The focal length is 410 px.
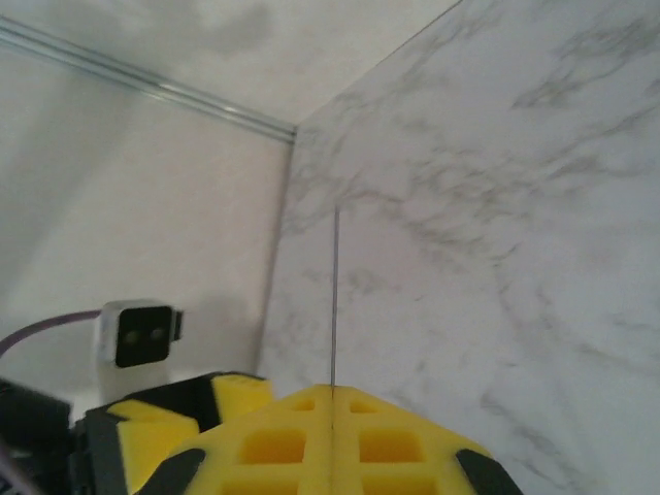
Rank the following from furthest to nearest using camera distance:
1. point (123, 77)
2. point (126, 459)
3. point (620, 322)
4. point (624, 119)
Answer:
point (123, 77) > point (624, 119) > point (620, 322) > point (126, 459)

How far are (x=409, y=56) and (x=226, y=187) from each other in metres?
0.455

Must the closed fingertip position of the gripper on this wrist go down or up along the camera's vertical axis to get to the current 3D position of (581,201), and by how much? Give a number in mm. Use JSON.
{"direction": "up", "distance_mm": 74}

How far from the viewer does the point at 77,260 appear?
27.62 inches

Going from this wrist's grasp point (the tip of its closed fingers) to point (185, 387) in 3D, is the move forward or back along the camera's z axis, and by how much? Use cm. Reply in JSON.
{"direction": "forward", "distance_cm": 19.6}

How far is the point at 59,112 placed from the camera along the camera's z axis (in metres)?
0.702

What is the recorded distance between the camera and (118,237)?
0.736 m

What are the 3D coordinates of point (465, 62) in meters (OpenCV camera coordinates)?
(0.152, -0.211, 0.451)

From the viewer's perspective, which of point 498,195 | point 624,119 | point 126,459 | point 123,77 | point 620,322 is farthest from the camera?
point 123,77

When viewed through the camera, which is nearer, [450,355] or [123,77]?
[450,355]

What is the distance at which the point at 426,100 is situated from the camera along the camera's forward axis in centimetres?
50.1

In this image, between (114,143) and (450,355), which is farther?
(114,143)

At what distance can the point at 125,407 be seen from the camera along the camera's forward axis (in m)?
0.230

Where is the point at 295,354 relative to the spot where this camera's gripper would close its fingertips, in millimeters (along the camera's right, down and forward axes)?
(-58, 136, 584)

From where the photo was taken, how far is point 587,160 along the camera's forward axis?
0.311 meters

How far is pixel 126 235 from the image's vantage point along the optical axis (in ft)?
2.437

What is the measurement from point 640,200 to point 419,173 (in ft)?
0.799

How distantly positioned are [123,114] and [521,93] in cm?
68.6

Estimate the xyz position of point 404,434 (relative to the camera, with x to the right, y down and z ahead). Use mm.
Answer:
(13, 32, 70)

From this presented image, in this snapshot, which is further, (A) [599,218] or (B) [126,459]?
(A) [599,218]

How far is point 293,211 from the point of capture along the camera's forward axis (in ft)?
2.639

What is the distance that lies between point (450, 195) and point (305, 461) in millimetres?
406

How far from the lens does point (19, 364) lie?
0.640m

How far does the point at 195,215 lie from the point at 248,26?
0.370m

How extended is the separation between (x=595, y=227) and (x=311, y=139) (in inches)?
22.83

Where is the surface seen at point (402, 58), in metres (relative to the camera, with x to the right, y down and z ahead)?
(0.102, -0.270, 0.566)

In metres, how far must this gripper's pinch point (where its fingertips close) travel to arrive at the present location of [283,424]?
0.024
